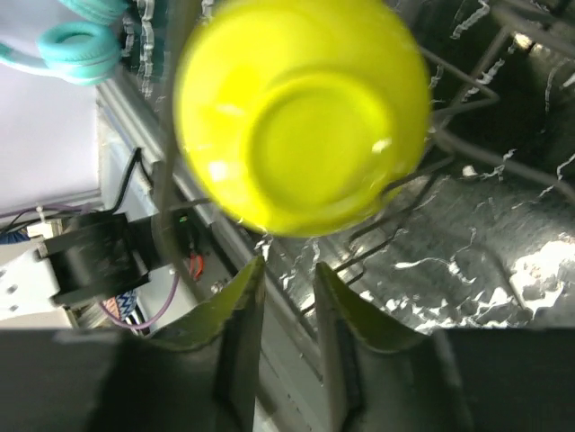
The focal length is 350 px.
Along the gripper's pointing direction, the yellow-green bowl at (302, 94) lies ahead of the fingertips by 14 mm.
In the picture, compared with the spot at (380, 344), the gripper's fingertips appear higher.
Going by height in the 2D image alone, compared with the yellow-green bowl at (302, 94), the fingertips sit lower.
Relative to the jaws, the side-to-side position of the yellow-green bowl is 5 mm to the right.
